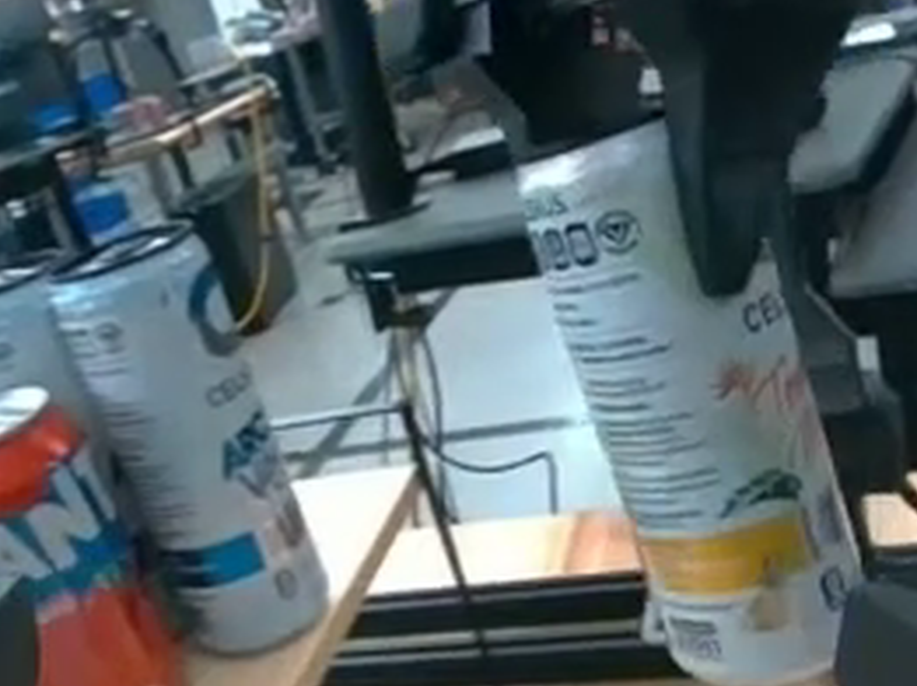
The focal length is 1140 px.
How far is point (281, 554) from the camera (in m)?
0.417
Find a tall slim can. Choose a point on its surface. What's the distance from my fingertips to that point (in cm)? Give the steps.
Where the fingertips would meet: at (444, 628), depth ≈ 11.0 cm
Tall slim can: at (698, 390), depth ≈ 28.5 cm
Forward = object depth − fingertip depth = 28.5 − 11.0 = 17.5 cm
Right of the fingertips ≈ 8.0 cm
Down from the fingertips ≈ -2.9 cm
Total distance = √(forward² + right² + down²) = √(17.5² + 8.0² + (-2.9)²) = 19.5 cm
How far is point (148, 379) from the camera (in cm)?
38.5
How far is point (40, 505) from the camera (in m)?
0.361
